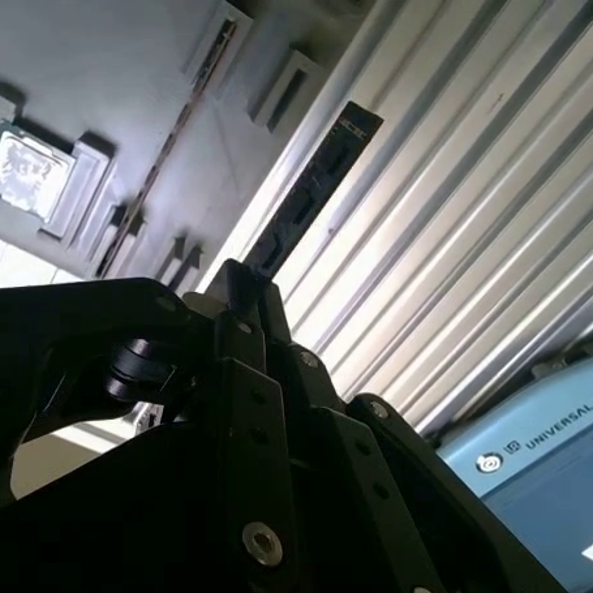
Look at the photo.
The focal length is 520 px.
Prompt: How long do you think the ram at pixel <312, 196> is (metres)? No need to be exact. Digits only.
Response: 0.05

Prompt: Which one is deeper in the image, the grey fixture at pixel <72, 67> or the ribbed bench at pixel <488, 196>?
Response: ribbed bench

